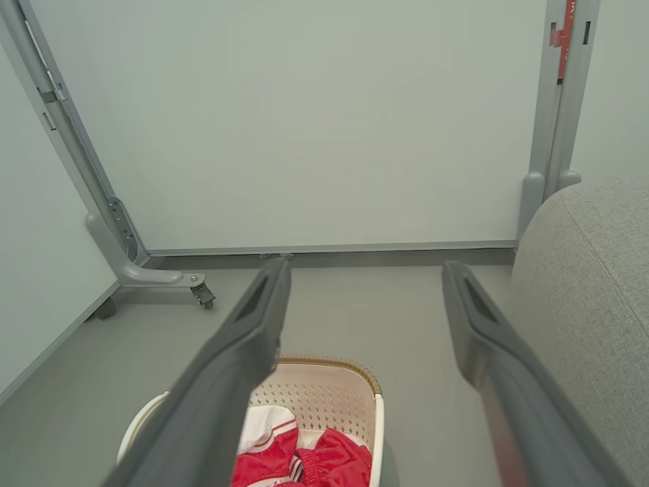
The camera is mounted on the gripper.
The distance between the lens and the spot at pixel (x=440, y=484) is 50.1 centimetres.
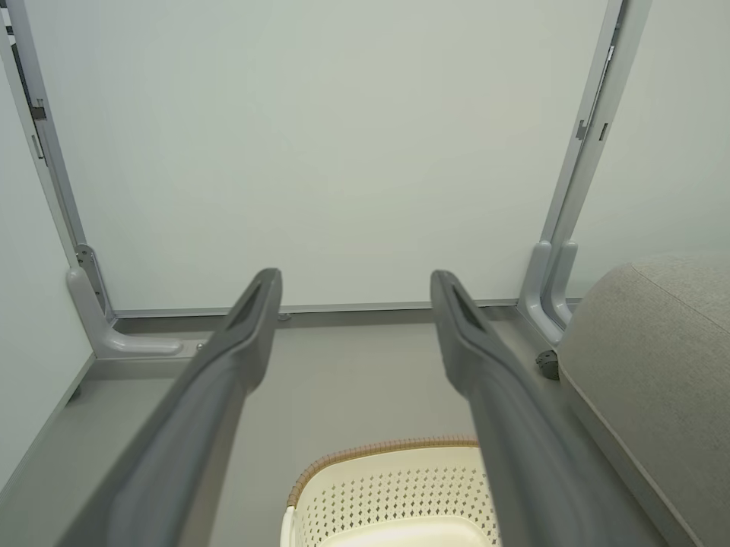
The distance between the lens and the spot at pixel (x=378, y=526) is 51.3 centimetres.
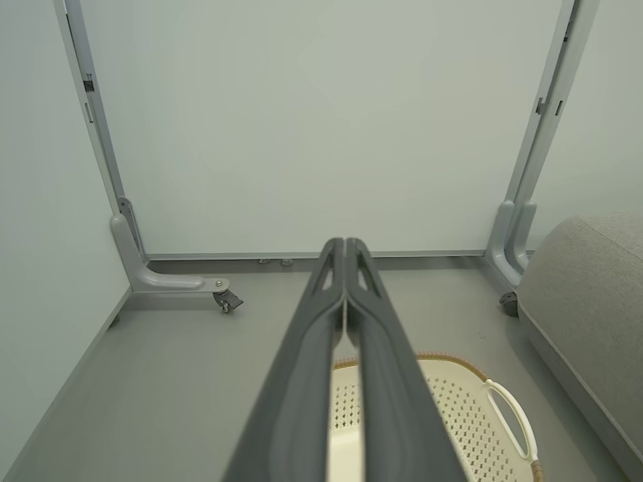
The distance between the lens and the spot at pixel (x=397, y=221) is 86.1 centimetres.
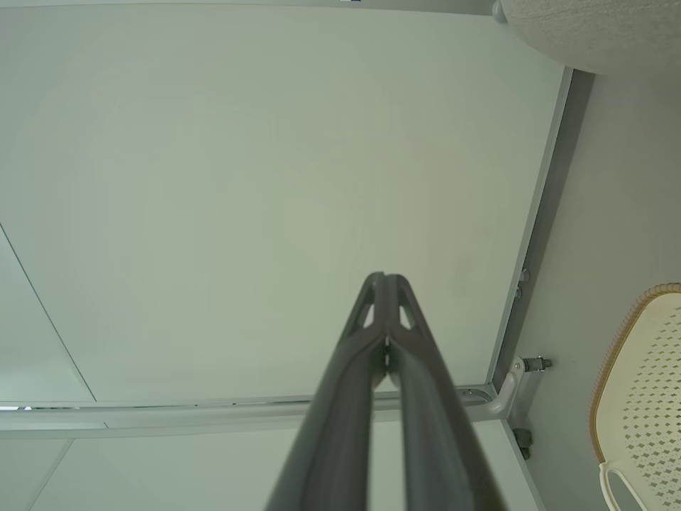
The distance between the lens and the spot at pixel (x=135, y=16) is 60.1 centimetres.
